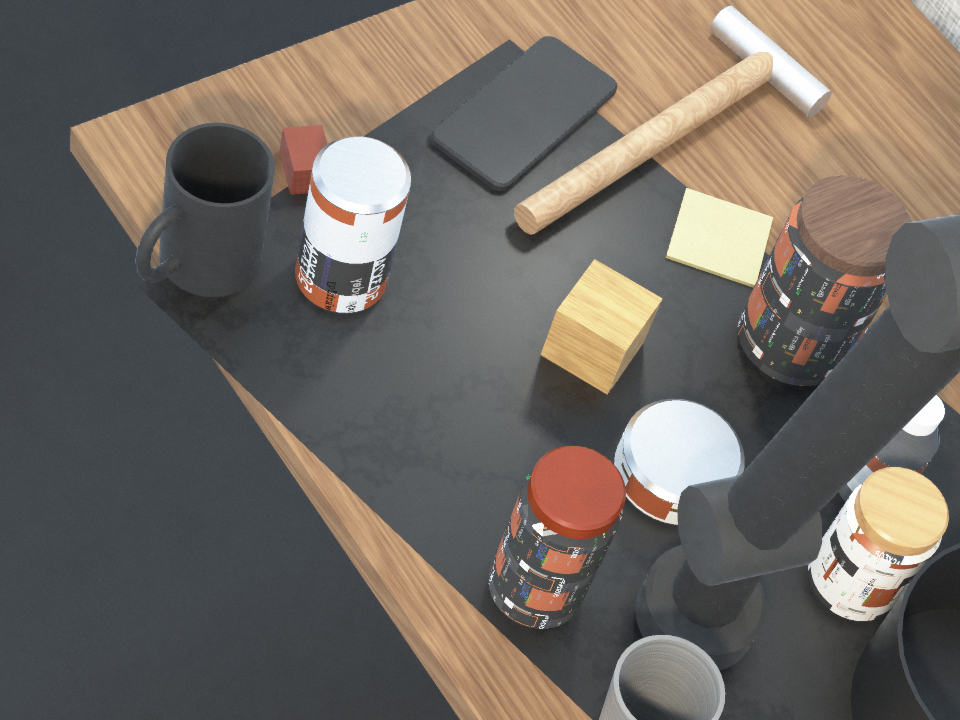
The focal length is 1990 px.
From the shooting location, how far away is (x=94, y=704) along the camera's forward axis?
2085mm

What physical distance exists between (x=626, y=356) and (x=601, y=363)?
1.8 cm

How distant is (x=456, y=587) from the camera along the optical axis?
4.249ft

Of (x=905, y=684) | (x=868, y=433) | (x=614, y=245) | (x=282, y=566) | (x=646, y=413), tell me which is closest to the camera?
(x=868, y=433)

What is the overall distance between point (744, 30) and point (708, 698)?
0.628 meters

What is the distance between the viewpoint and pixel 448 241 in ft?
4.769

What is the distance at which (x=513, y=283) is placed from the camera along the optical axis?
1.443m

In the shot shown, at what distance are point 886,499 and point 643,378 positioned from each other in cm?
22.1

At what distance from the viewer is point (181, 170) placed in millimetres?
1363

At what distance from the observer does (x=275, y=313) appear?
54.74 inches

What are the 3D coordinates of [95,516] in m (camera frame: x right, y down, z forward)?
(-0.427, 0.174, 2.207)

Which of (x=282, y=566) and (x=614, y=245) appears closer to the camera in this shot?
(x=614, y=245)

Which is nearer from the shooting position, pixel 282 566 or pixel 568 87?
pixel 568 87

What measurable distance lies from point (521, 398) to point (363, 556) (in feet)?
0.556

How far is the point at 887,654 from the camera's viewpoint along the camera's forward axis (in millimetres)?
1238

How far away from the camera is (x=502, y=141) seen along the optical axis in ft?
4.940

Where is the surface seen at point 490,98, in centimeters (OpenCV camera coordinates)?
(0.8, -20.1, 152.8)
